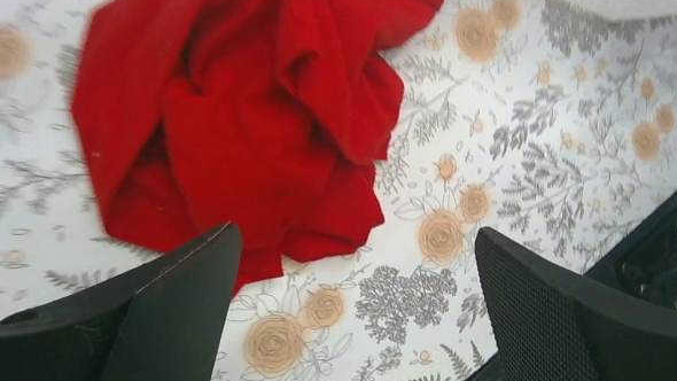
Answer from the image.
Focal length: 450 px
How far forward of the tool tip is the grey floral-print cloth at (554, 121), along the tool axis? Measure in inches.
8.7 inches
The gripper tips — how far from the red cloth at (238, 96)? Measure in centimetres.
11.4 centimetres
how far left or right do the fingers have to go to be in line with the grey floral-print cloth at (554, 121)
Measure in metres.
0.178 metres to the right
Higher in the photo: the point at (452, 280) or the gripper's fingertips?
the gripper's fingertips
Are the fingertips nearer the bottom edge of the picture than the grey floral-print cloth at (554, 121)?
yes
